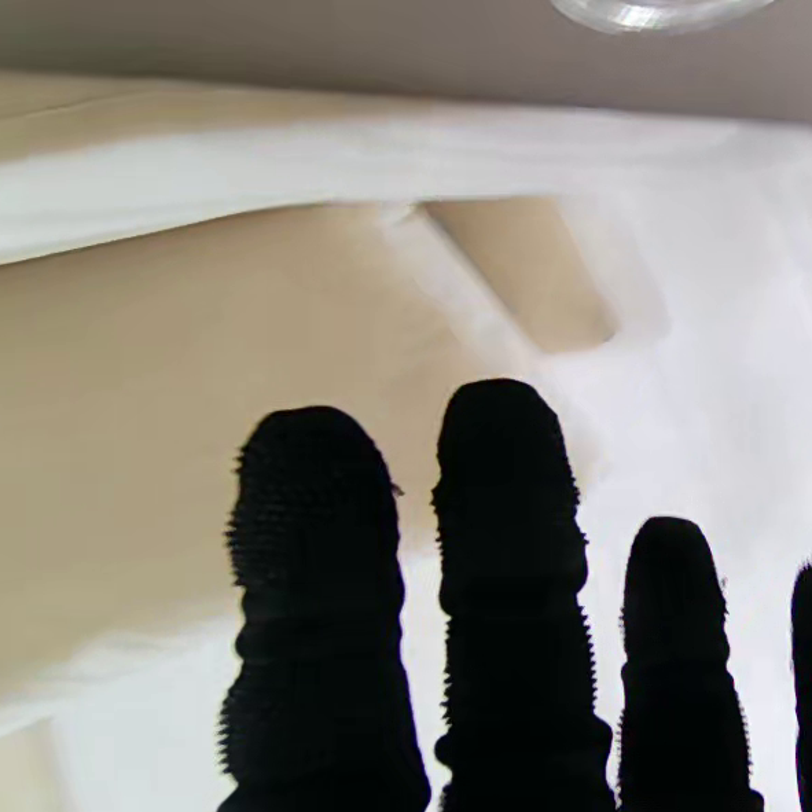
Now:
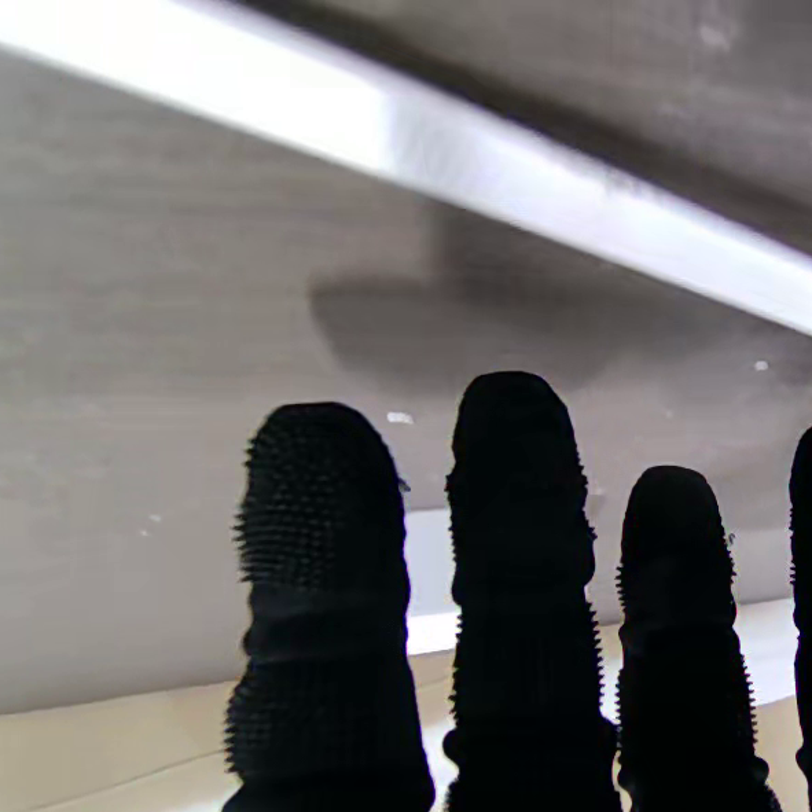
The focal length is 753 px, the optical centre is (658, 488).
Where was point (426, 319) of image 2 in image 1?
out of view
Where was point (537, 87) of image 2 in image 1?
out of view
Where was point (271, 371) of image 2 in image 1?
out of view
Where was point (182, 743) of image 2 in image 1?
out of view
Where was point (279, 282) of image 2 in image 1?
out of view
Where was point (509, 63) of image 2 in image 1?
out of view
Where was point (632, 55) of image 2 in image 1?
out of view
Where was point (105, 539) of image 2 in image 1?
out of view
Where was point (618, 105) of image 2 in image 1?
out of view
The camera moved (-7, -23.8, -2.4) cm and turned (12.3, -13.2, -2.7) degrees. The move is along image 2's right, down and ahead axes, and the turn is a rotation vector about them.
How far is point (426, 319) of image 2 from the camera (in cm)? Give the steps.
Same point in image 1: out of view, so can't triangulate
Estimated depth ≈ 10.8 cm
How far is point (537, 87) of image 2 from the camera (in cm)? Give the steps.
Same point in image 1: out of view, so can't triangulate
Estimated depth ≈ 7.2 cm
